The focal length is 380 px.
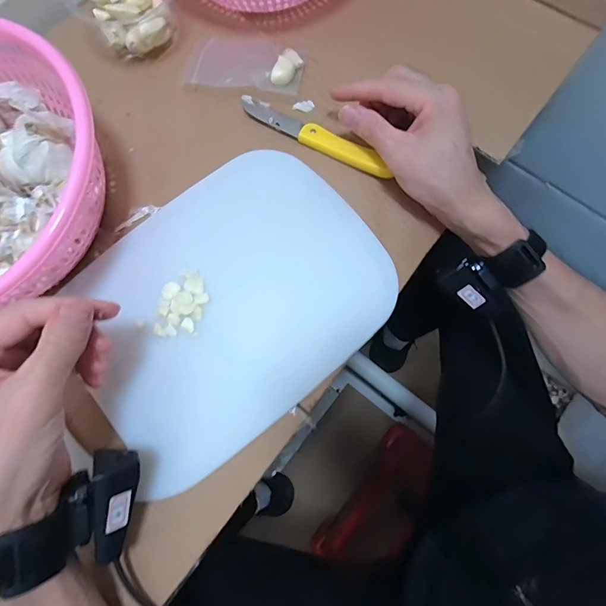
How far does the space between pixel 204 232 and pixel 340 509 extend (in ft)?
2.902

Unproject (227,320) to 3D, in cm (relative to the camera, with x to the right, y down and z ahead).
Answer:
(-6.5, 1.5, 33.4)

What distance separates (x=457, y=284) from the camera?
377 millimetres

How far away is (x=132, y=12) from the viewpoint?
0.392m

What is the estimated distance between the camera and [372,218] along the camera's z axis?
36.4 centimetres

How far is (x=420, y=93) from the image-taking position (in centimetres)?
31.4

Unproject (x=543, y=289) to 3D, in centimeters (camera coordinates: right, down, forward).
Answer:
(21.9, -1.2, 35.0)

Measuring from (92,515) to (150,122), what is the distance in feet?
1.160

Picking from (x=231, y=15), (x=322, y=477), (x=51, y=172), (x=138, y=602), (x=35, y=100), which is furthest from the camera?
(x=322, y=477)

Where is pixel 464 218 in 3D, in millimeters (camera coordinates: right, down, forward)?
(140, -73, 333)

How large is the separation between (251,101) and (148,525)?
1.291 ft

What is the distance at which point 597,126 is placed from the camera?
1.700 ft

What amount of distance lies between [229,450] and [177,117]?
0.328m

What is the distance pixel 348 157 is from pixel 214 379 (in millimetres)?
238

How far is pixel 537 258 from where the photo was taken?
0.336 m

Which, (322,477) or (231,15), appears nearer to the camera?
(231,15)

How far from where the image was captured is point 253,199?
0.360 metres

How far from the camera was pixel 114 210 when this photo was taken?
36.2 centimetres

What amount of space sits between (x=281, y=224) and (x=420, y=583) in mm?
428

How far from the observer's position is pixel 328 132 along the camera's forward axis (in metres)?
0.374

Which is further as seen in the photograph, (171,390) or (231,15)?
(231,15)

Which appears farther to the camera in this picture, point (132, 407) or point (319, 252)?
point (319, 252)

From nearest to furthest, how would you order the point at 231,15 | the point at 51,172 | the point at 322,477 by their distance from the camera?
the point at 51,172 < the point at 231,15 < the point at 322,477
